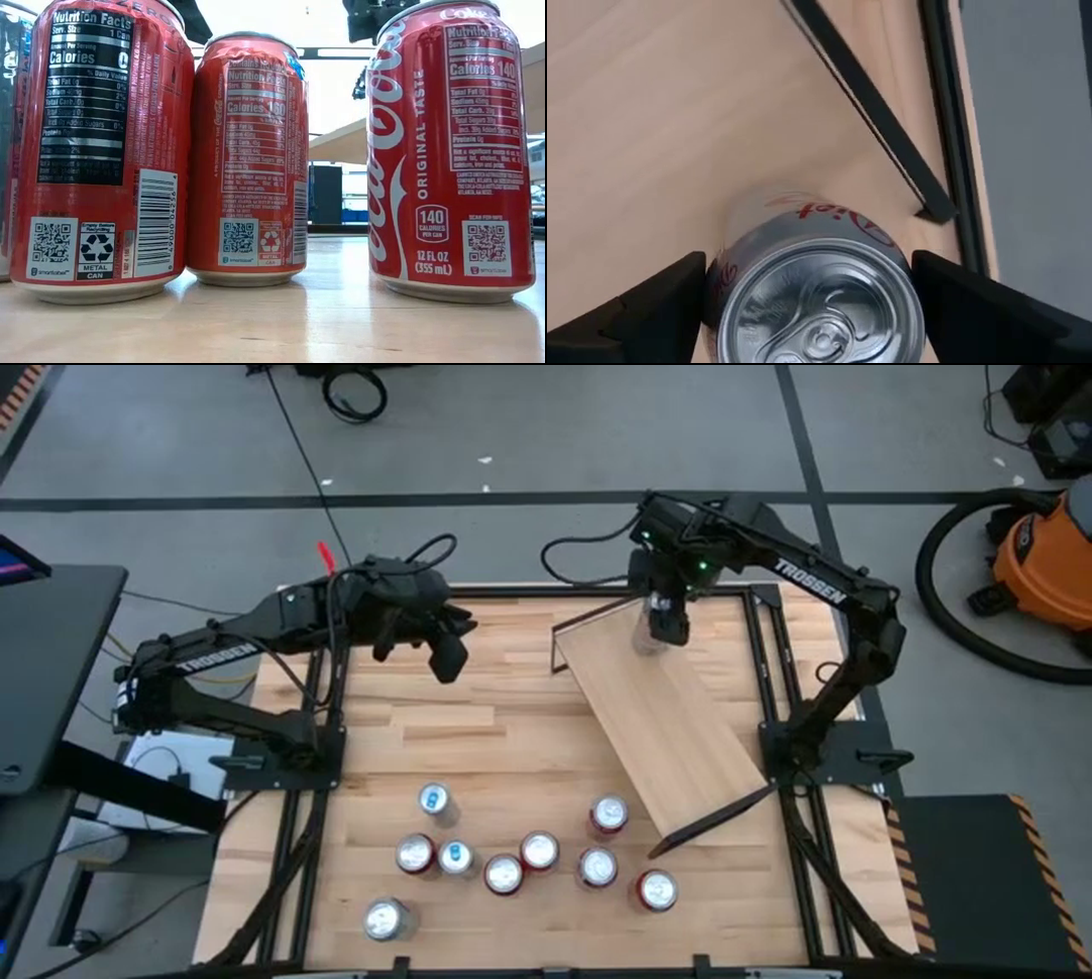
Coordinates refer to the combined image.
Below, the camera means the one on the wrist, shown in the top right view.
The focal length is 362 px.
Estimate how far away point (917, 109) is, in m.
0.358
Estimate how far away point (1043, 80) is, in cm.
122.8
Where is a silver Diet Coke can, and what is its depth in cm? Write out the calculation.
Position in the image: (815, 301)
Opposite edges: (707, 295), (916, 295)
Size in pixels = 916 - 707 = 209 px
Real size ≈ 5.4 cm
Distance from the camera = focal length × real size / size in pixels = 362 × 5.4 / 209 = 9.4 cm
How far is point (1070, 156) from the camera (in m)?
1.267
